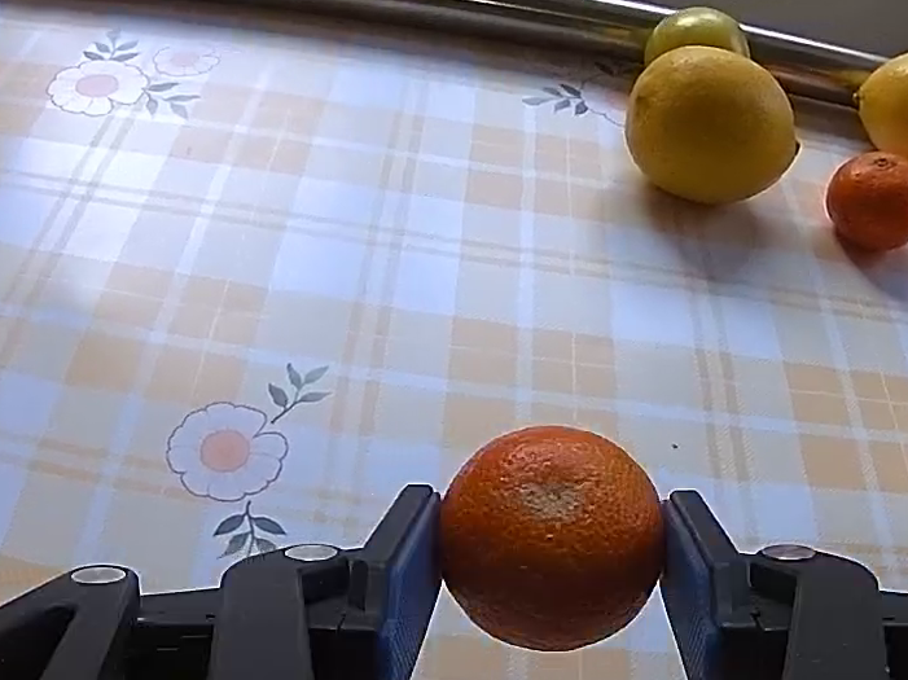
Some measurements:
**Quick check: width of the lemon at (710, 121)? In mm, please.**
Close to 63 mm.

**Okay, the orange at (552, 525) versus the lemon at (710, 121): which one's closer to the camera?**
That would be the orange.

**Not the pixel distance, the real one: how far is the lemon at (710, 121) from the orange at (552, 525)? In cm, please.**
About 21.8 cm.

